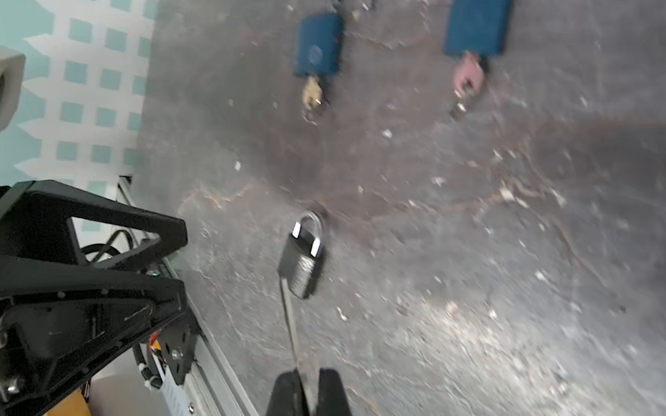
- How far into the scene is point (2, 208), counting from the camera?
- 0.176 m
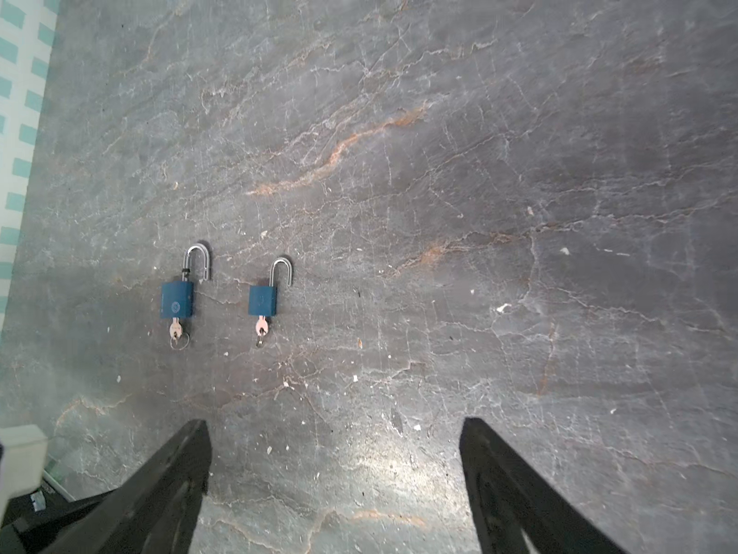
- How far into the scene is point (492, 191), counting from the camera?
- 0.215 m
